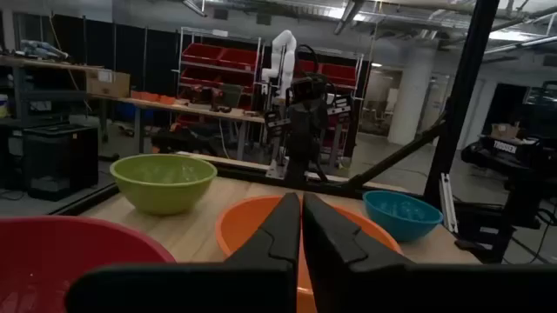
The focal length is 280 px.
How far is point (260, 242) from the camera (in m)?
0.068
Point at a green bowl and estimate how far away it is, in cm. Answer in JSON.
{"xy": [151, 191], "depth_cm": 46.9}
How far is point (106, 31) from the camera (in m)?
3.669
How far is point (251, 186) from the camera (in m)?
0.747
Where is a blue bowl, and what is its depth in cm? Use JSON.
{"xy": [411, 209], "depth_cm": 62.8}
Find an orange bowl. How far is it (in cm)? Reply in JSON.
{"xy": [240, 220], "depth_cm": 40.4}
